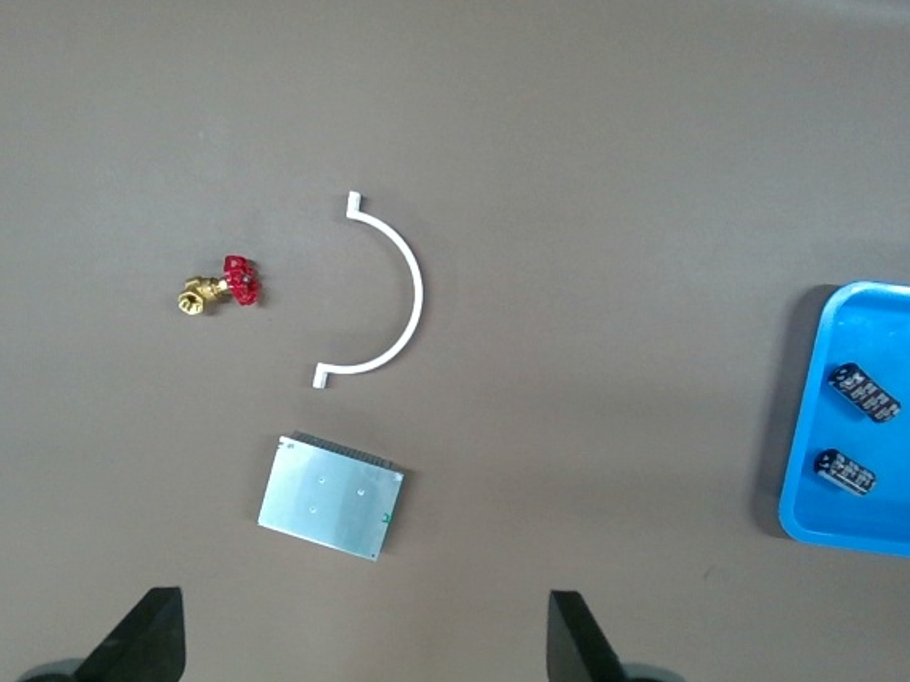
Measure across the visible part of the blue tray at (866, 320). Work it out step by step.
Real span: about 25.6 cm
Opposite edges: (844, 288), (844, 547)
Apparent span = 547 - 288 = 259 px
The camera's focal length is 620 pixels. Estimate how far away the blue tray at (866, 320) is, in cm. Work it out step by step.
Depth = focal length * real span / apparent span = 620 * 25.6 / 259 = 61.3 cm
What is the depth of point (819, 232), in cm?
60.5
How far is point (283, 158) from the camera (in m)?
0.623
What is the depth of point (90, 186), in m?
0.637
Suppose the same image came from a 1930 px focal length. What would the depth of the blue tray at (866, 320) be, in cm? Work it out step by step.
Depth = focal length * real span / apparent span = 1930 * 25.6 / 259 = 190.8 cm
